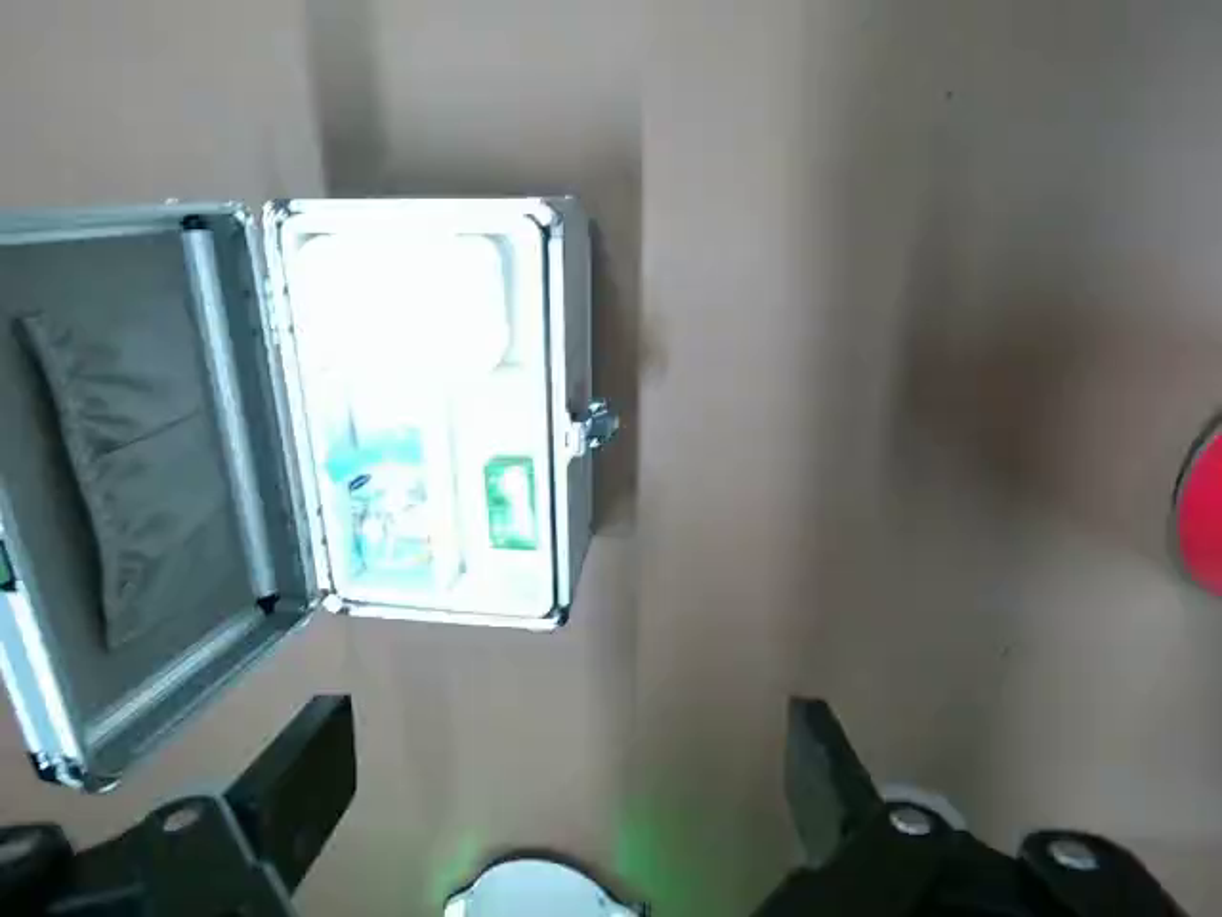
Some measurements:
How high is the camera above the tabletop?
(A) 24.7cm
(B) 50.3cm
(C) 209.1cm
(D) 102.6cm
B
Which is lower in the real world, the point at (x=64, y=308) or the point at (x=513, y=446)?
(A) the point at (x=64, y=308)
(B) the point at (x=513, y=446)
B
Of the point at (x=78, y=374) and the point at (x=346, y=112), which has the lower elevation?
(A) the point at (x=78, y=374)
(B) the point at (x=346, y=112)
B
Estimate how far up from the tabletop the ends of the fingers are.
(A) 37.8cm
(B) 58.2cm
A
